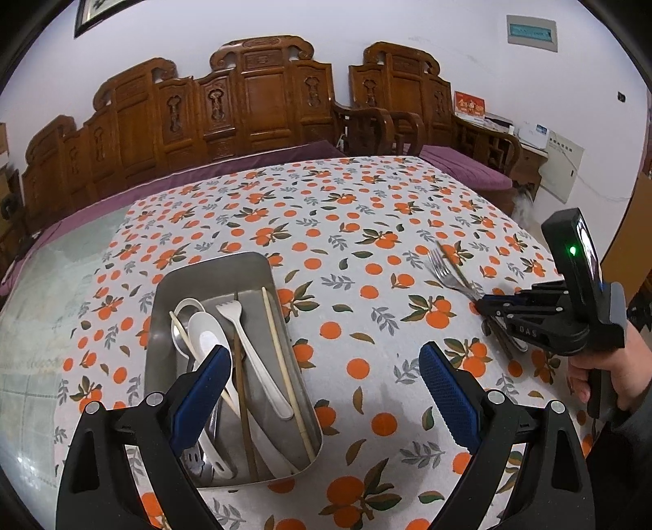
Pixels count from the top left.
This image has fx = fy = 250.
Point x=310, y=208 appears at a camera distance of 0.42 m.
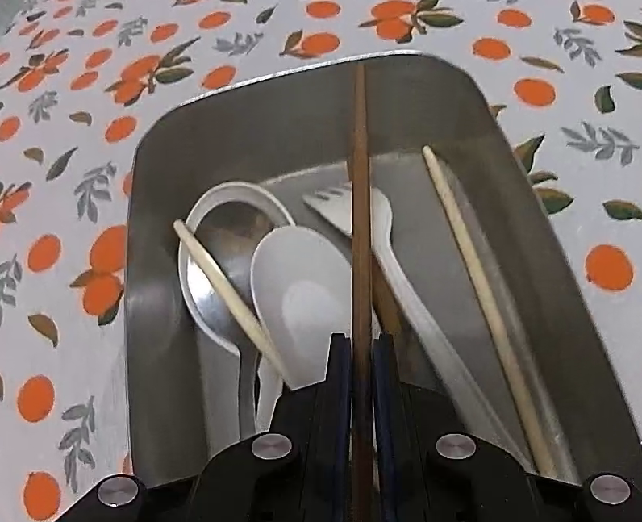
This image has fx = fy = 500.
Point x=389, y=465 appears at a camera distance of 0.08 m.
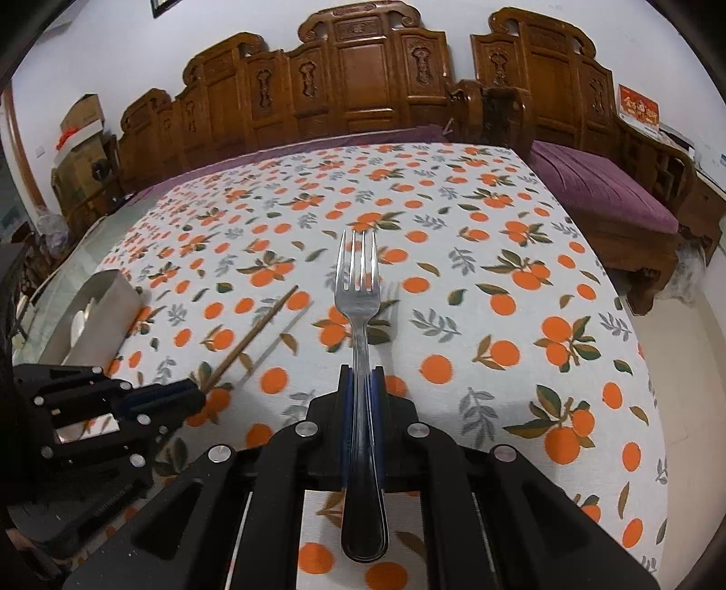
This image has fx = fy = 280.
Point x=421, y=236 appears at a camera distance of 0.26 m.
